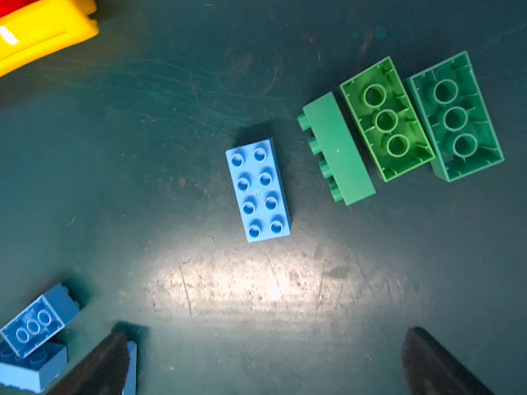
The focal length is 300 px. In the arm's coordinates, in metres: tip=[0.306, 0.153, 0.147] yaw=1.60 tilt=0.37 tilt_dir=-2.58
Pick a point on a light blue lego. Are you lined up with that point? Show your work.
Light blue lego: at (257, 191)
Where the gripper would land: (281, 234)
Gap right in the image ≈ -0.016 m
Gap up in the image ≈ 0.028 m
Image right, in the arm's axes = (cos(yaw), sin(yaw)) = (cos(1.60), sin(1.60)) = (-0.029, 1.000)
Image up, in the arm's axes = (-sin(yaw), cos(yaw)) = (-1.000, -0.029)
Move = gap right * image right + gap up * image up = -0.016 * (-0.029, 1.000) + 0.028 * (-1.000, -0.029) = (-0.028, -0.017) m
New position = tip + move = (0.306, 0.153) + (-0.028, -0.017) = (0.278, 0.136) m
Length of the move = sqrt((-0.028)^2 + (-0.017)^2) = 0.033 m
Lined up (within 0.02 m)? 0.033 >= 0.02, so no
